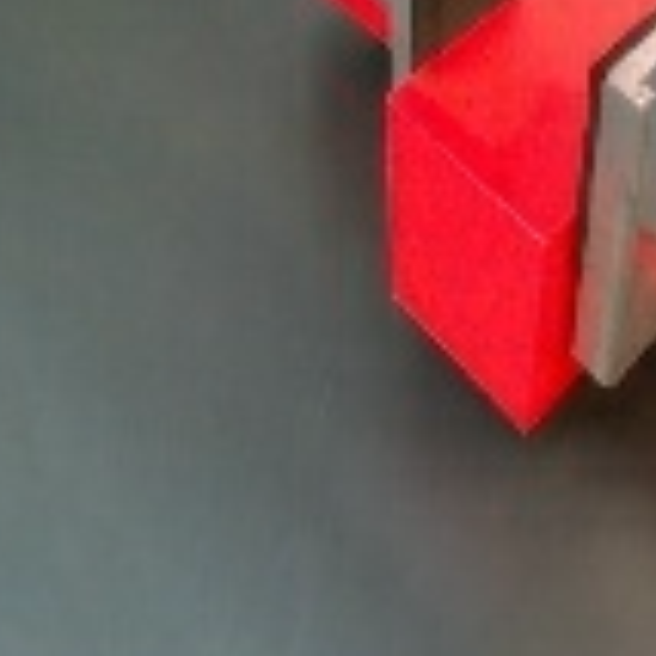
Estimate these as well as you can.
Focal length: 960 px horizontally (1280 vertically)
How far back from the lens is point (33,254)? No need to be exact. 0.18 m.
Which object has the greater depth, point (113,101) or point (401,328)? Point (113,101).
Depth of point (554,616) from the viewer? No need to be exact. 0.14 m.
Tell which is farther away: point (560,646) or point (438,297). Point (438,297).
